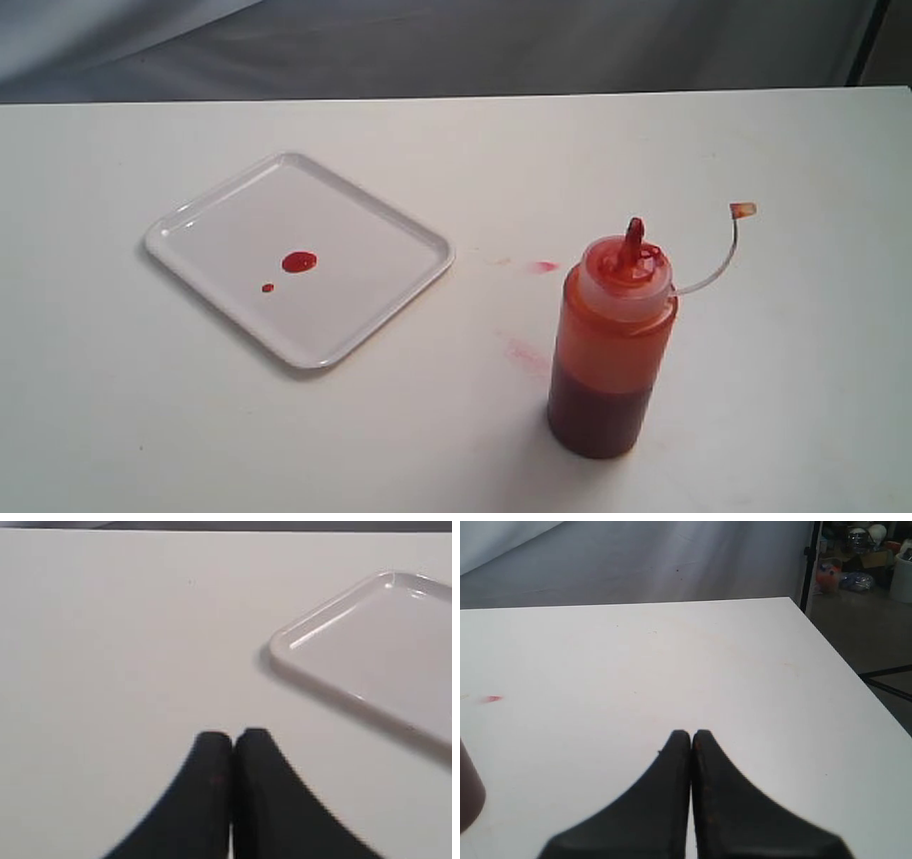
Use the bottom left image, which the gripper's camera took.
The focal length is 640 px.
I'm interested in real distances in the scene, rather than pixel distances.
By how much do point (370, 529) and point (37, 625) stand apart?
0.84m

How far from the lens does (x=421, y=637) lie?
1.662 ft

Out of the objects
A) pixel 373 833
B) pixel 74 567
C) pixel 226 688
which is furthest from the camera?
pixel 74 567

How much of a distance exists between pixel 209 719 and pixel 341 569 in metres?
0.26

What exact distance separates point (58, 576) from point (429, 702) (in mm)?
361

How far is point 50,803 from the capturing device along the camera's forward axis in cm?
37.2

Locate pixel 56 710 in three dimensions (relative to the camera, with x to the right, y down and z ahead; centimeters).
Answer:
(-11.5, 1.3, 44.0)

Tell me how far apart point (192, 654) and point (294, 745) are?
4.99 inches

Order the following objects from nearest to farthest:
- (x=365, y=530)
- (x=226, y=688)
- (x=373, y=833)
(x=373, y=833), (x=226, y=688), (x=365, y=530)

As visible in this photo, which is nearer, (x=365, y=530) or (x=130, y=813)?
(x=130, y=813)

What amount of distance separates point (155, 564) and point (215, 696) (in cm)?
22.9

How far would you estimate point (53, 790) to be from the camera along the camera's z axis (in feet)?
1.25

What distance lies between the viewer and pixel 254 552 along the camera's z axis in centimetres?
64.7

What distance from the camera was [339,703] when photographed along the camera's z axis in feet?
1.44

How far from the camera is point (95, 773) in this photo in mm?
390

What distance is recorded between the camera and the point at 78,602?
563 mm

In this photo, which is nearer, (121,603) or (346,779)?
(346,779)

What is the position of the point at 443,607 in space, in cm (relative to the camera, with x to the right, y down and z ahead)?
(18.6, -7.1, 54.7)

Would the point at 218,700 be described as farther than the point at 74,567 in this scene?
No

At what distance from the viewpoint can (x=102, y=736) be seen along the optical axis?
0.42 meters

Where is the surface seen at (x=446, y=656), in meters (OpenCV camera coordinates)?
(0.166, -0.025, 0.484)

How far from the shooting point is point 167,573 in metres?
0.61

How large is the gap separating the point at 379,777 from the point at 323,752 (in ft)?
0.12
